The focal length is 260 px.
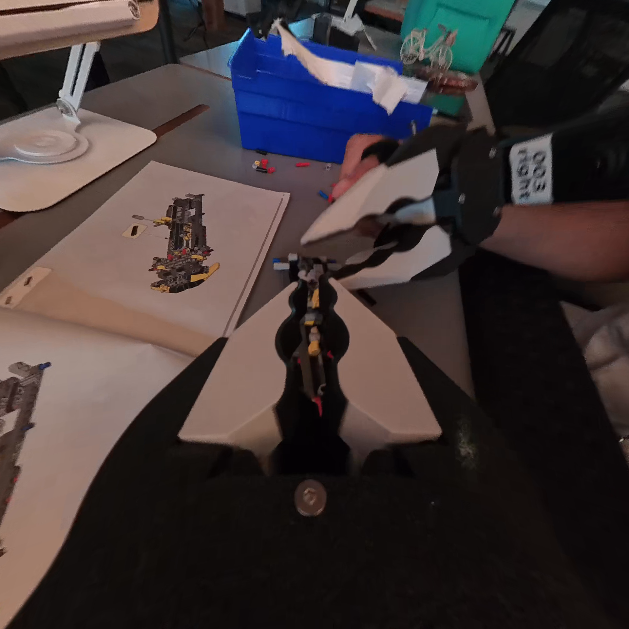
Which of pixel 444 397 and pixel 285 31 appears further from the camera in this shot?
pixel 285 31

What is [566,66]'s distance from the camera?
0.858 m

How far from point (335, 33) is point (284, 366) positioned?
1.135 m

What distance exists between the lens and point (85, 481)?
15.9cm

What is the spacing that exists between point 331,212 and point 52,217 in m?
0.318

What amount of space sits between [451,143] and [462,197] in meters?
0.034

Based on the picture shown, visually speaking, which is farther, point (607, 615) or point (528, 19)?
point (528, 19)

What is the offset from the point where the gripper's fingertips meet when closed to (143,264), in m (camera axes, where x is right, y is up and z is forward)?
(-0.168, 0.035, 0.106)

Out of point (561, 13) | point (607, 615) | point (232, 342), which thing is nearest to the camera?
point (232, 342)

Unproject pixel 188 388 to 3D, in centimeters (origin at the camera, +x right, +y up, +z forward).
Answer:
(-3.7, -2.1, 7.6)

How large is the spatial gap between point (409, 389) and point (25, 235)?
1.233ft

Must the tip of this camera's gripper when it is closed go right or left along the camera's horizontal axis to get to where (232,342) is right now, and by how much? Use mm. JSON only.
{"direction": "left", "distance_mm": 29}

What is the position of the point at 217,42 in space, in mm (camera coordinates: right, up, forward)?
(-1083, 3047, 2952)

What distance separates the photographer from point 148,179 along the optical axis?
336 millimetres

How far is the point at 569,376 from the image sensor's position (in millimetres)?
235

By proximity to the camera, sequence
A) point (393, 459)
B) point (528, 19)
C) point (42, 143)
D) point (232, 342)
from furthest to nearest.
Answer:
point (528, 19) → point (42, 143) → point (232, 342) → point (393, 459)

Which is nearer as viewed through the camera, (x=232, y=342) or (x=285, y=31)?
(x=232, y=342)

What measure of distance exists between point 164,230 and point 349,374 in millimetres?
296

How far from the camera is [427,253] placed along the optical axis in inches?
6.99

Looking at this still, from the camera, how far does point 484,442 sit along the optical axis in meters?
0.063

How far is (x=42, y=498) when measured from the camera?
153mm

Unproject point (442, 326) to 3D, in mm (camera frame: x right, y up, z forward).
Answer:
(136, -12, 280)

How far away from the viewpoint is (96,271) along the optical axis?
246 millimetres

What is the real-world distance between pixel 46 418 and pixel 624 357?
49.9cm

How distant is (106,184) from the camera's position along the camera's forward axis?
1.052 feet

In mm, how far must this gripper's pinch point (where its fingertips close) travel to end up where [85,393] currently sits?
173

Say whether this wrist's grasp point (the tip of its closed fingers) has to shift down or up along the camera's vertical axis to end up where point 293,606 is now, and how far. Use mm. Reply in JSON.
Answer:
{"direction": "down", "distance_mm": 57}
